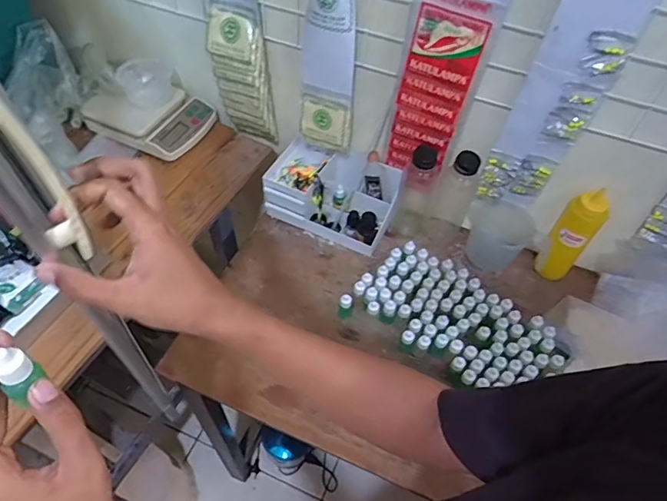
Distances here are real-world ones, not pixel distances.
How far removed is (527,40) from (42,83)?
2.491ft

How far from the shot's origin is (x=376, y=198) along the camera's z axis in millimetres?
899

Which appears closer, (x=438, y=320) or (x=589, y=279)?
(x=438, y=320)

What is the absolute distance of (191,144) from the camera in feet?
2.97

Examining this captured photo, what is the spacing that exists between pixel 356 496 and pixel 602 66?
1148 mm

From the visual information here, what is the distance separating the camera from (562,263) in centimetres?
83.3

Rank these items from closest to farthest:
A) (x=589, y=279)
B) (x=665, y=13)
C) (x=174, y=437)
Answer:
(x=665, y=13) → (x=589, y=279) → (x=174, y=437)

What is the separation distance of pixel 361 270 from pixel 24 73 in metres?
0.65

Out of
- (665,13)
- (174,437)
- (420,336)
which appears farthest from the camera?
(174,437)

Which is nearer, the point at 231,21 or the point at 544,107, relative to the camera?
the point at 544,107

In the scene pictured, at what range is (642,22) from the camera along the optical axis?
55.1 cm

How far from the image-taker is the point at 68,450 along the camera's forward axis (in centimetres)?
29.0

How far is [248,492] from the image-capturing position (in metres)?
1.29

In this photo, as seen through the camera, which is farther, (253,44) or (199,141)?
(199,141)

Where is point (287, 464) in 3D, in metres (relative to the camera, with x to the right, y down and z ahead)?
(-0.124, 0.581, 1.308)

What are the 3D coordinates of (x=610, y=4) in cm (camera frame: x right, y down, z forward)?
(30.2, -26.9, 52.6)

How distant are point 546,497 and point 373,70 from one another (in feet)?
2.07

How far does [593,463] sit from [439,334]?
484mm

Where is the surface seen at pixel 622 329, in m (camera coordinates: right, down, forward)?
(0.474, 0.129, 0.790)

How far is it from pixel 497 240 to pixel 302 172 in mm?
393

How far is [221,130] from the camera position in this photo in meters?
0.95

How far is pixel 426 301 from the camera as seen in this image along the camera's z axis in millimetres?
789

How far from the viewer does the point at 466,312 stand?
0.78 m
